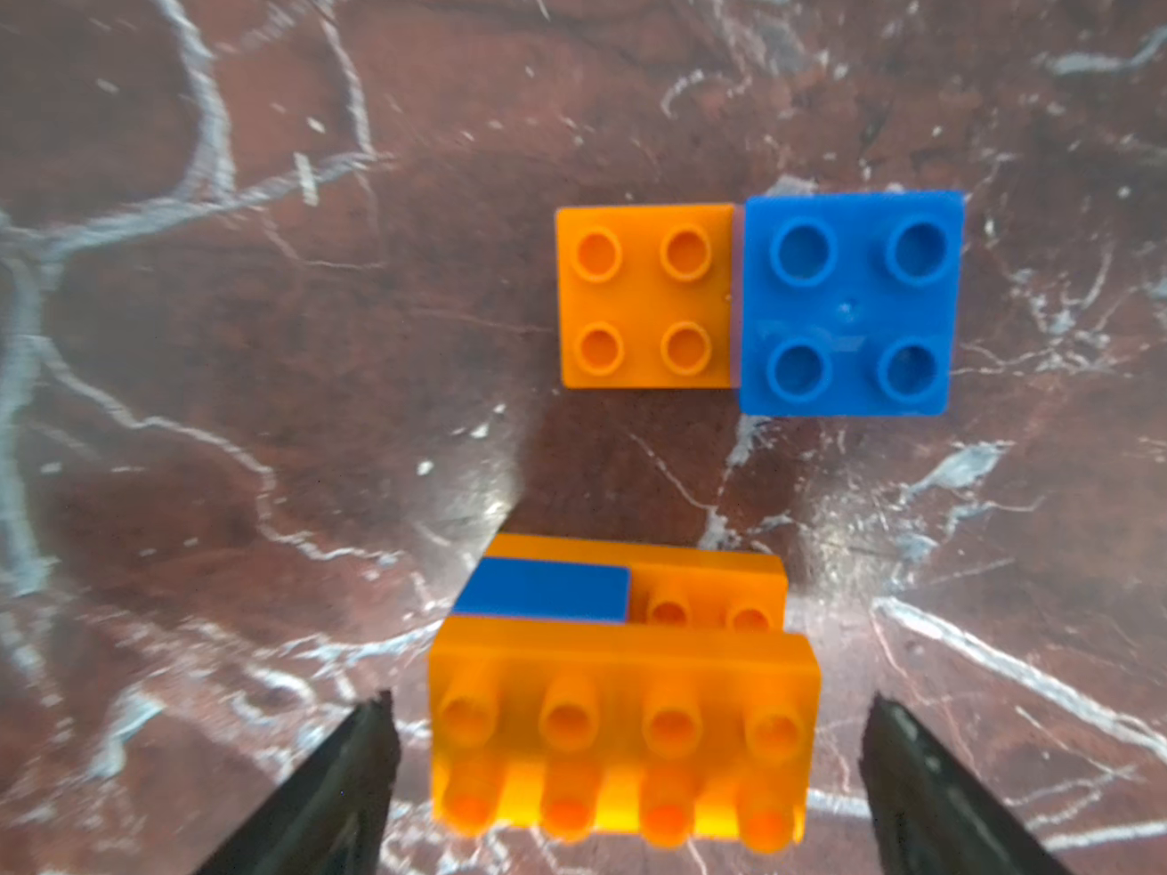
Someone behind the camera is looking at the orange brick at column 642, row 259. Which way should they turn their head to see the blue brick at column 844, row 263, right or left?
right
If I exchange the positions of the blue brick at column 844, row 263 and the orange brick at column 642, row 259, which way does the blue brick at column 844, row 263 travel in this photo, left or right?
left
